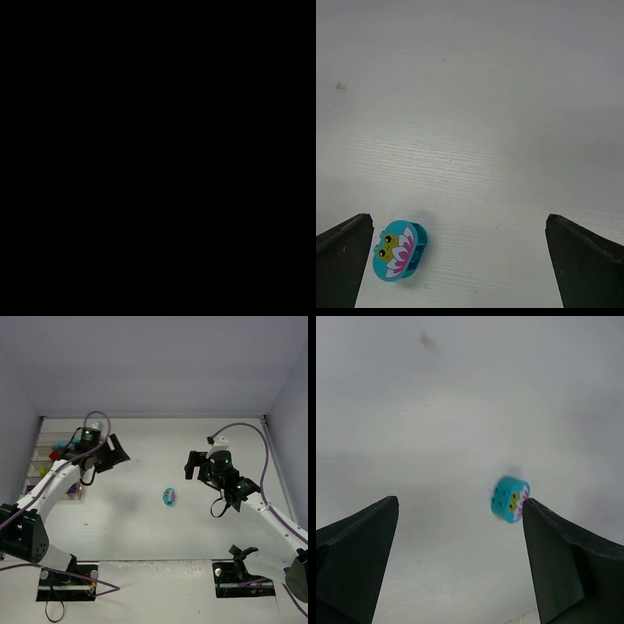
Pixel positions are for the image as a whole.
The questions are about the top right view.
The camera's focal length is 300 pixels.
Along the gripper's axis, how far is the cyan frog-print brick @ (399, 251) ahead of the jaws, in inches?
2.4 in.
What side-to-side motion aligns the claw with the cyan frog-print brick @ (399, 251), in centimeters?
5.8 cm left.
